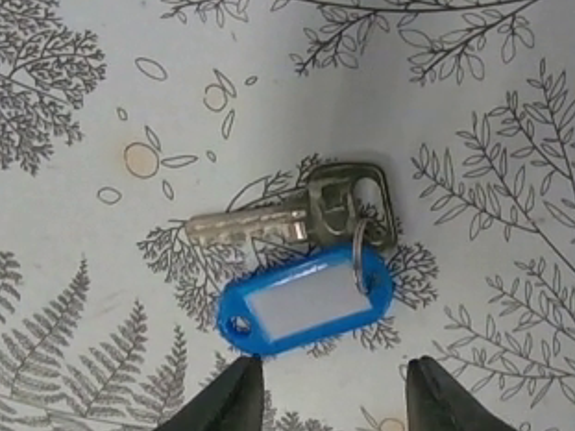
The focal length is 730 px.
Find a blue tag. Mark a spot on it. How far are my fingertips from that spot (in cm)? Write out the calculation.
Where the fingertips would meet: at (336, 370), depth: about 14.9 cm
Blue tag: at (305, 300), depth: about 18.3 cm
Forward = object depth - fingertip depth = 18.3 - 14.9 = 3.4 cm
Right of the fingertips: about -0.8 cm
Down from the fingertips: about -1.3 cm
Straight-line distance = sqrt(forward^2 + right^2 + down^2) = sqrt(3.4^2 + (-0.8)^2 + (-1.3)^2) = 3.7 cm
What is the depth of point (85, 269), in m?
0.194
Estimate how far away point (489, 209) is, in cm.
16.7
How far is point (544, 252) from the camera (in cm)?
16.8
